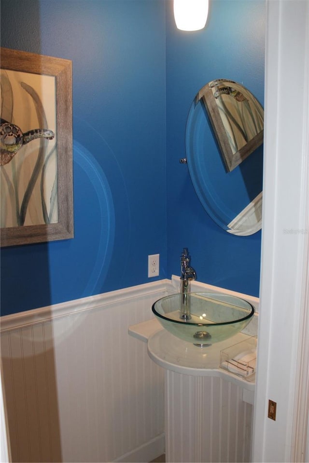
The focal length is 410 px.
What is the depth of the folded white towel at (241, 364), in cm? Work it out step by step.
Endpoints: (221, 364), (256, 364)
Physical size ≈ 12.8 cm
Size in pixels = 256 - 221 = 35 px
Depth = focal length · physical size / size in pixels = 410 · 12.8 / 35 = 149.9 cm
